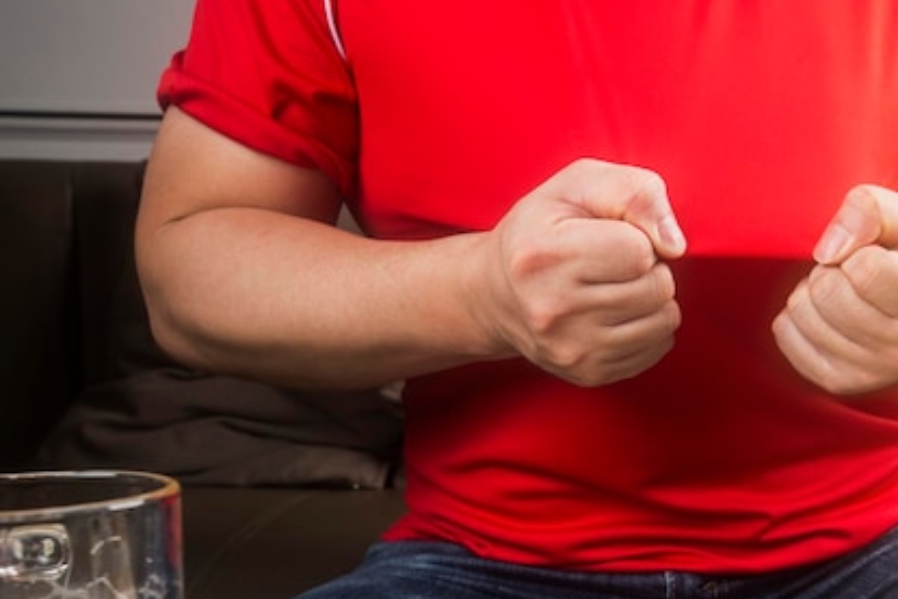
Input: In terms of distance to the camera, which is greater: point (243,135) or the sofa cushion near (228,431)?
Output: The sofa cushion near (228,431)
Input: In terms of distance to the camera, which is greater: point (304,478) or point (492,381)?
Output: Point (304,478)
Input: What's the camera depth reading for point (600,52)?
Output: Approx. 4 ft
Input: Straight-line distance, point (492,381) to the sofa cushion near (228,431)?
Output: Approx. 3 ft
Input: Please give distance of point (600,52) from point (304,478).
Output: Approx. 3 ft
